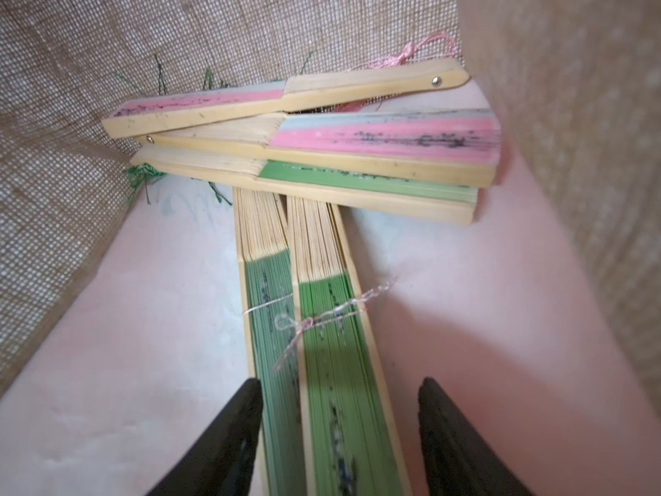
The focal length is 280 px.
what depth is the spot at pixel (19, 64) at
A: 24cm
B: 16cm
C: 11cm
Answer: B
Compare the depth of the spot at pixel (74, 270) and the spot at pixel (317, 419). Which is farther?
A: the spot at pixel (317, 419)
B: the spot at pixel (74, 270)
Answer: B
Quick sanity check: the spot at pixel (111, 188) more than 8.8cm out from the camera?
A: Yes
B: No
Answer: A
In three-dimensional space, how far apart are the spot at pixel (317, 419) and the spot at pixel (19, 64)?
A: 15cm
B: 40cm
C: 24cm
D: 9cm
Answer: C
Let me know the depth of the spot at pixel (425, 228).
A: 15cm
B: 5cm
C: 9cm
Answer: A
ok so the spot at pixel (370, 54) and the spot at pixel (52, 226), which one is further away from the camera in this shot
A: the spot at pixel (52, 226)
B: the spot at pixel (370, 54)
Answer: B
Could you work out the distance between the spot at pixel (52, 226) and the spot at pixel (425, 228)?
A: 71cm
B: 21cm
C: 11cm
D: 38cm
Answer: B
